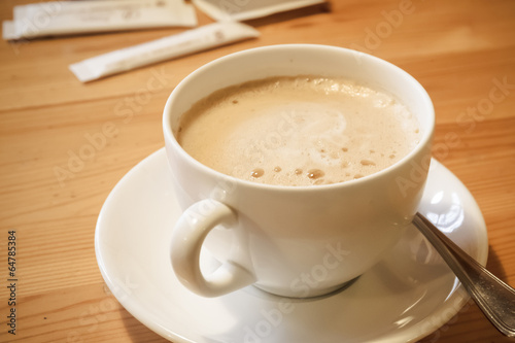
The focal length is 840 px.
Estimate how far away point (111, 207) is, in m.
0.33
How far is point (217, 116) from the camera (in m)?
0.34
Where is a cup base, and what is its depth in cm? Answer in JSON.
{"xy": [311, 292], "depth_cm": 29.5}
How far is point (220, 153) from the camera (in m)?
0.31
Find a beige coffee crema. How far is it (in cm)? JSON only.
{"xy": [299, 130], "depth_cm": 32.2}
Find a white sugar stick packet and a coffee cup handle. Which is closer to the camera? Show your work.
White sugar stick packet: pixel (162, 48), depth ≈ 49.2 cm
Coffee cup handle: pixel (193, 246), depth ≈ 26.2 cm
Depths: 26.2 < 49.2
Closer to the camera: coffee cup handle
